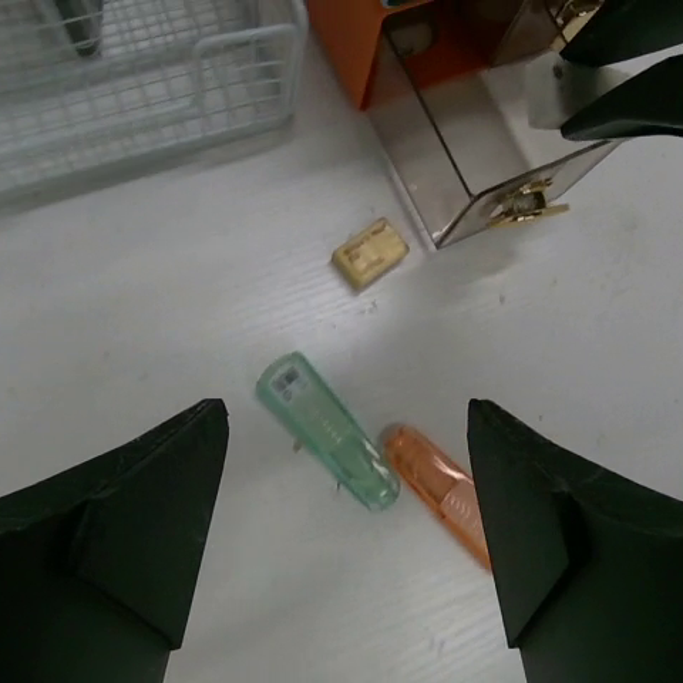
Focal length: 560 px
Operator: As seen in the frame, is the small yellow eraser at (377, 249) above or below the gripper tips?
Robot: The small yellow eraser at (377, 249) appears above the gripper tips in the frame.
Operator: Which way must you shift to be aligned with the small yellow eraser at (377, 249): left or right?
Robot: That's right.
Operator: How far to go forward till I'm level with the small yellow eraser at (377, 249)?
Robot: About 13 centimetres, forward only.
